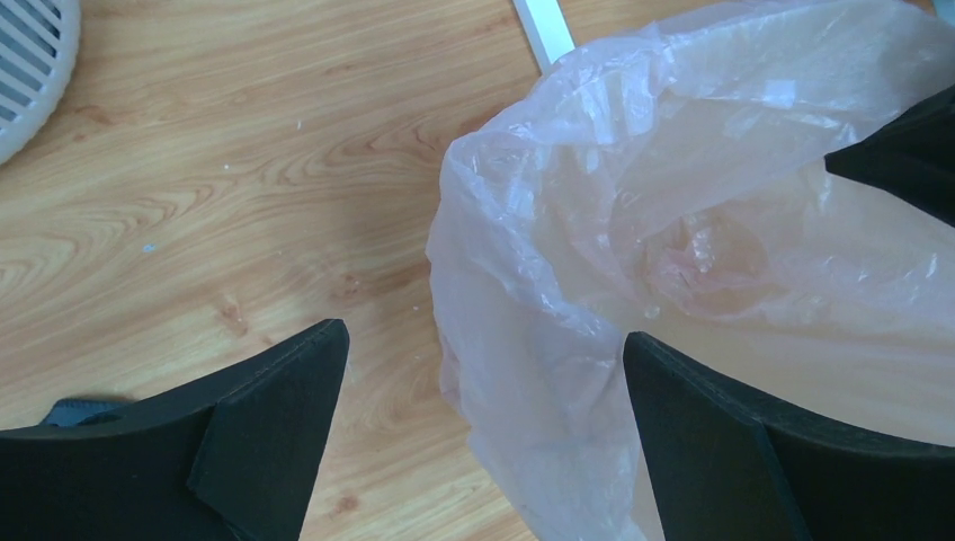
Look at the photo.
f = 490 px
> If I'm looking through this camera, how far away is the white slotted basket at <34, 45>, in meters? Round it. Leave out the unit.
0.29
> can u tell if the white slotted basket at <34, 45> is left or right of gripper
left
